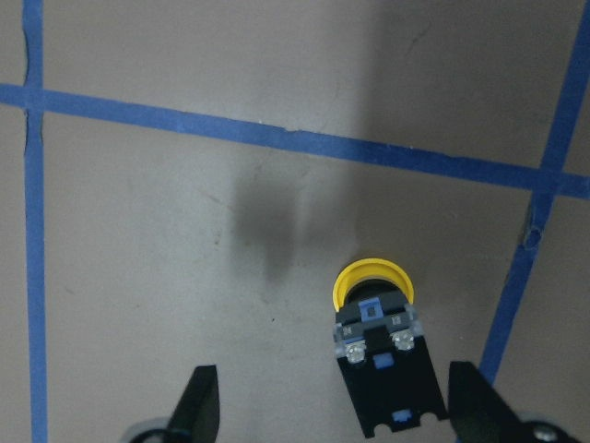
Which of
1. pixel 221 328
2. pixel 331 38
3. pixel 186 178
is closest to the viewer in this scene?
pixel 331 38

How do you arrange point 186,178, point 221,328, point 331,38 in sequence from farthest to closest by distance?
point 221,328
point 186,178
point 331,38

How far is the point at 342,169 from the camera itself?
199mm

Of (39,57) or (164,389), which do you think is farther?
(164,389)

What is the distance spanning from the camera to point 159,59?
0.632ft

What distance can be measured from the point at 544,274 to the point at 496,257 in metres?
0.025

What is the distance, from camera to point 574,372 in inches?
8.54

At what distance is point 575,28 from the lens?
0.176 metres

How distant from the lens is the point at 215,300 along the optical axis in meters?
0.222

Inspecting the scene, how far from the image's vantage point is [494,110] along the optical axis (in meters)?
0.187

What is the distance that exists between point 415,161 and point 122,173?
139 mm

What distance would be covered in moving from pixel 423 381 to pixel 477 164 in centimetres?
10.2

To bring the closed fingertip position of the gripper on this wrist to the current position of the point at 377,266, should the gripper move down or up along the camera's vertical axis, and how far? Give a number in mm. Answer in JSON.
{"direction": "up", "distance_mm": 37}

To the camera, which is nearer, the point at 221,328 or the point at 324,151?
the point at 324,151

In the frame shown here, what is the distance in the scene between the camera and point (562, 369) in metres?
0.217

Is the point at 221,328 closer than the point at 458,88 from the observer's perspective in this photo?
No

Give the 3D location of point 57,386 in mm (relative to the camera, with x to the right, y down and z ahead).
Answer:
(-137, 93, 243)

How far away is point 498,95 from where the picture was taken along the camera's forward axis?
0.186m

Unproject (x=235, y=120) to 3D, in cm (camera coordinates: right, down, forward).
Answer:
(-2.9, -4.7, 19.7)

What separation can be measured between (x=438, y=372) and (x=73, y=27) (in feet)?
0.796

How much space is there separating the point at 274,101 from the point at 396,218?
7.9 centimetres

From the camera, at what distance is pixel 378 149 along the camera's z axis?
195mm

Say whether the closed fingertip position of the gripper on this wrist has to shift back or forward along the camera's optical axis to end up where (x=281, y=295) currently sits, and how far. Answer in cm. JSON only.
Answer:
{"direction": "forward", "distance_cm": 5.8}

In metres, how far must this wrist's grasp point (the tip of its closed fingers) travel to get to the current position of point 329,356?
0.067

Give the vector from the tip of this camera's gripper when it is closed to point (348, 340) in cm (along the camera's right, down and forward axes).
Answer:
(0.5, -1.7, -1.3)

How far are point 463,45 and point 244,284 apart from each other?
0.149 m

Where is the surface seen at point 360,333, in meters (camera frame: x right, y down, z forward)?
(0.022, 0.038, 0.148)
